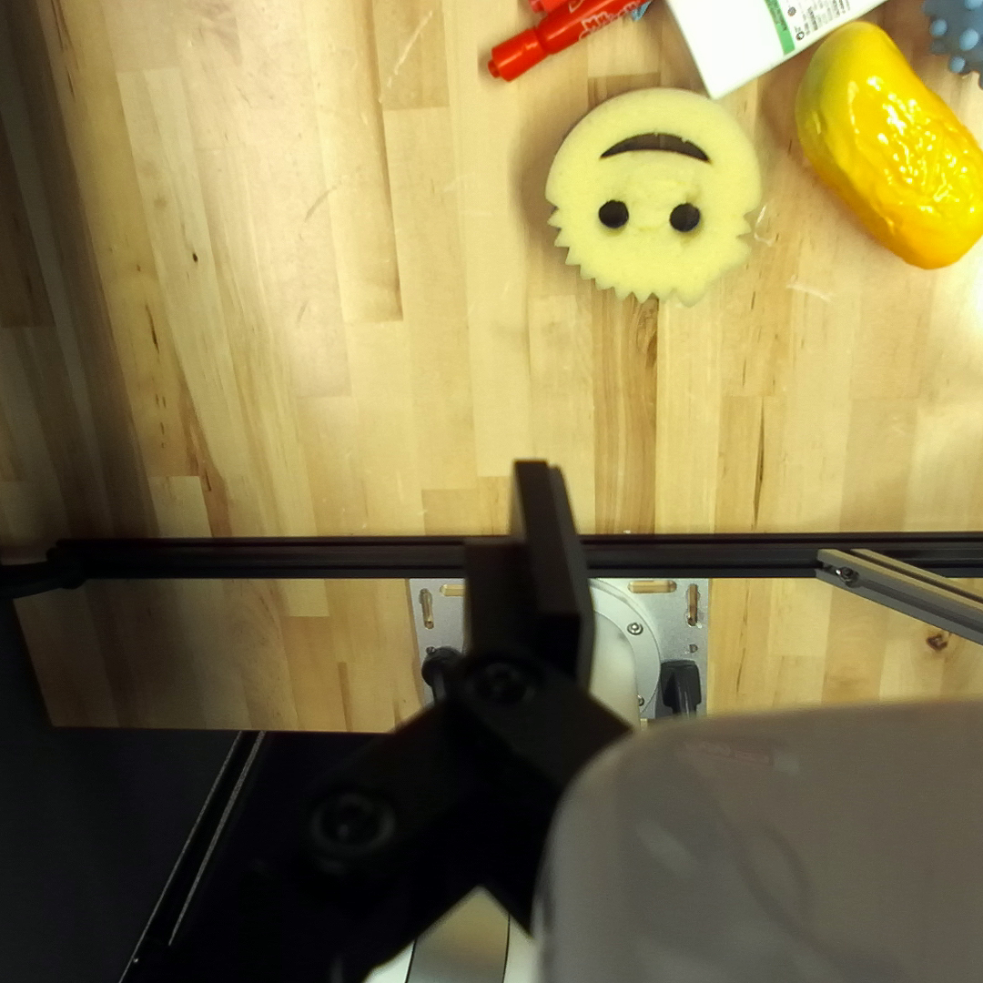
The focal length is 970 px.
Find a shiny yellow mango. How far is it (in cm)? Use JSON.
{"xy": [890, 148], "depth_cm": 43.6}
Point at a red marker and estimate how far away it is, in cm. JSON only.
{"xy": [551, 42], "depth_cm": 46.1}
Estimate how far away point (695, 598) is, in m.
0.596
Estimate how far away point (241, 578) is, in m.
0.621
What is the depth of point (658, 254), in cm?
47.9
